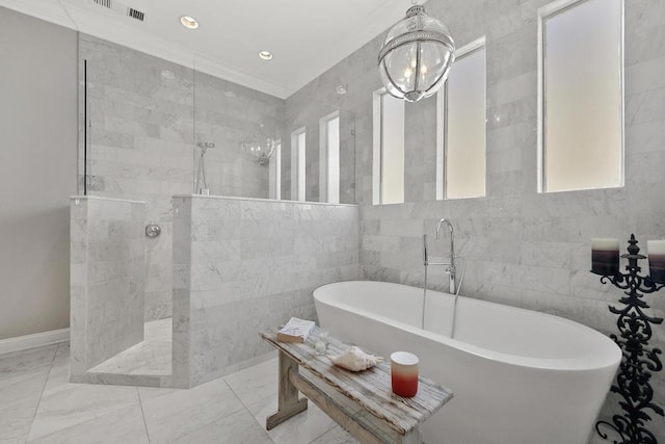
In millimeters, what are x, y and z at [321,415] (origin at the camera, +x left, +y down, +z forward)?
(67, 1192, 1694)

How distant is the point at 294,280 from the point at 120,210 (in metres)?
1.64

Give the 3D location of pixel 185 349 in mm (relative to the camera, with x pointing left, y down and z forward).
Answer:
(1050, 913, 1962)

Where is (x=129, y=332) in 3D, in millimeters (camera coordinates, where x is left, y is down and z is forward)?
(1836, 995, 2482)

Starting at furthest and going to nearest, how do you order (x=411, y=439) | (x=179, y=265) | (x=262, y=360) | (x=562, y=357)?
(x=262, y=360) → (x=179, y=265) → (x=562, y=357) → (x=411, y=439)

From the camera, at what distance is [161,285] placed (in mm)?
3207

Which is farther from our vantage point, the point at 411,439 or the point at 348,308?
the point at 348,308

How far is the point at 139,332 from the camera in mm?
2615

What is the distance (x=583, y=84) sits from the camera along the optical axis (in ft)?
5.93

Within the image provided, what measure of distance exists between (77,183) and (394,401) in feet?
11.5

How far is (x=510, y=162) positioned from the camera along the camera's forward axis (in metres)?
2.00

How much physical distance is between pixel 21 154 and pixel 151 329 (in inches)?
80.4

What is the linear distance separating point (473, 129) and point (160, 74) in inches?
134

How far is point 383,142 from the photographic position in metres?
3.09

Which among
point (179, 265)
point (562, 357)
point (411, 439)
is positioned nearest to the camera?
point (411, 439)

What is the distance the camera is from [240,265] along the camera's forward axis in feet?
7.24

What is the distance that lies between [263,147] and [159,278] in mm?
1982

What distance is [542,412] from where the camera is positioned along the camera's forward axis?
1112mm

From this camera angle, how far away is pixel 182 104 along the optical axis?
120 inches

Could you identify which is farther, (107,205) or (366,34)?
(366,34)

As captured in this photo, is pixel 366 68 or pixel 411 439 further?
pixel 366 68

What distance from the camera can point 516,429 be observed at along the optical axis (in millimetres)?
1156

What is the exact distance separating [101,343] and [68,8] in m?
3.20
